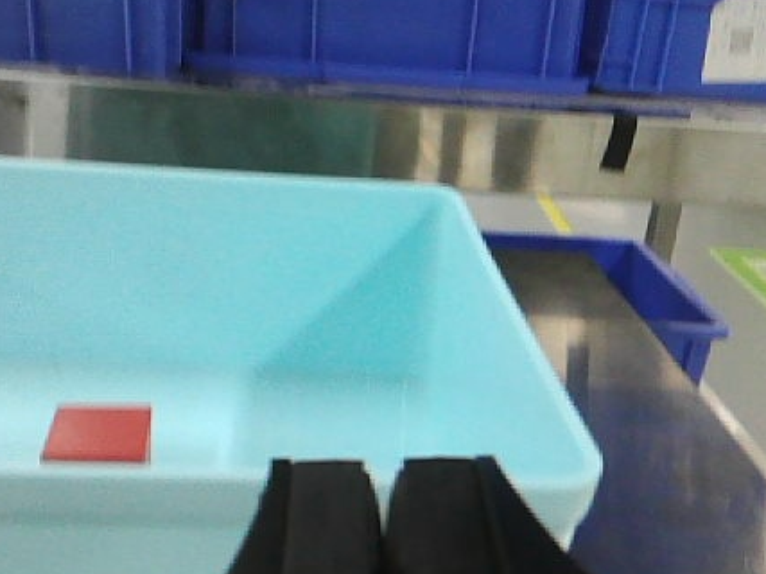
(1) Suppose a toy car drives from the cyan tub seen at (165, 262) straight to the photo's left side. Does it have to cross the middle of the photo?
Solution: no
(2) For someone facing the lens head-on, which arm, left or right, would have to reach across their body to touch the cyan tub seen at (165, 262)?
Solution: left
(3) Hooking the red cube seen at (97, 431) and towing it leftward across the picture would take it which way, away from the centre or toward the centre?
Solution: away from the centre
